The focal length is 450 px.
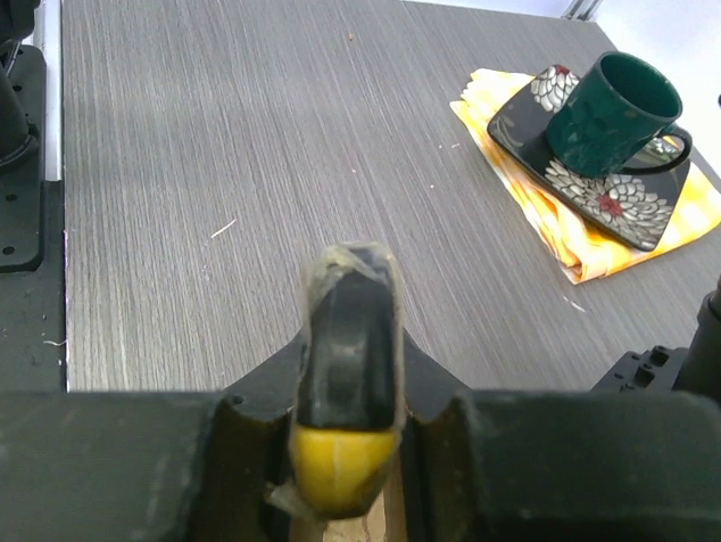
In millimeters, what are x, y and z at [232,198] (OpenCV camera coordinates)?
(-97, -55, 338)

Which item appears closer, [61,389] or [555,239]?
[61,389]

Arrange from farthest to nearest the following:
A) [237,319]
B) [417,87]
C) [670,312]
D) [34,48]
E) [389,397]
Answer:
[417,87]
[670,312]
[34,48]
[237,319]
[389,397]

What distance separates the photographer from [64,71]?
13.99 inches

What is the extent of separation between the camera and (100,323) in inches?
10.55

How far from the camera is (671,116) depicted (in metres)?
0.392

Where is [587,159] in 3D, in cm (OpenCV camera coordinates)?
(21.9, -10.7, 42.6)

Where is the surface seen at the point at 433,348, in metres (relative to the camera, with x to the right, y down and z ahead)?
(0.053, 0.056, 0.320)

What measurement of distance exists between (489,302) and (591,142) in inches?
7.63

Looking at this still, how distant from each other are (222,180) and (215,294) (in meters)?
0.098

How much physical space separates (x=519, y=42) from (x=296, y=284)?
47.8 cm

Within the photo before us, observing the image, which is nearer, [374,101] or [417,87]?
[374,101]

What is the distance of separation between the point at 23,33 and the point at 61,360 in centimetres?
17.8

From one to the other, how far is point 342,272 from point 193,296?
24.6 cm

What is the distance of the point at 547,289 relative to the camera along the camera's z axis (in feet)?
1.240

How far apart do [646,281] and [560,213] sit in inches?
4.41

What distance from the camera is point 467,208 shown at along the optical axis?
1.312ft

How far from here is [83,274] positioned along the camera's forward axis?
27.9cm

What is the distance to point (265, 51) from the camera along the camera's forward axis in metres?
0.433

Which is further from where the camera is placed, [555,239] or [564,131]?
[564,131]

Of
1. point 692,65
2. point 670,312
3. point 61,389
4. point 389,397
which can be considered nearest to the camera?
point 389,397

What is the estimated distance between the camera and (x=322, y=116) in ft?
1.340

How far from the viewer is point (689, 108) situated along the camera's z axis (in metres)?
0.598
